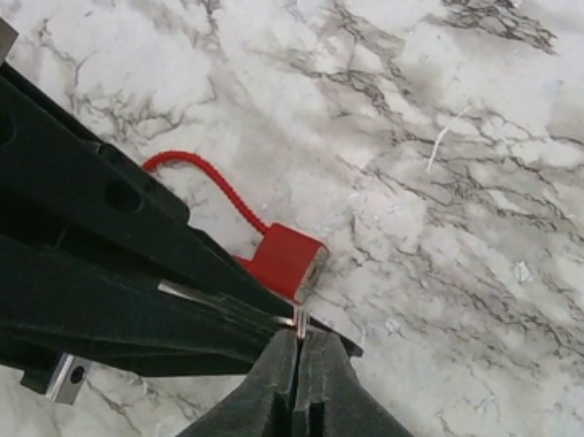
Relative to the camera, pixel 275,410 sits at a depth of 9.4 cm.
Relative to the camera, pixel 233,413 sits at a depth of 9.3 cm.
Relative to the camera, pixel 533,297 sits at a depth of 29.2 cm.
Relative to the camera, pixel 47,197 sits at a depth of 15.2 cm.
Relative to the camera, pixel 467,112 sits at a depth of 33.1 cm.
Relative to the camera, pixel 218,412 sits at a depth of 9.4 cm.
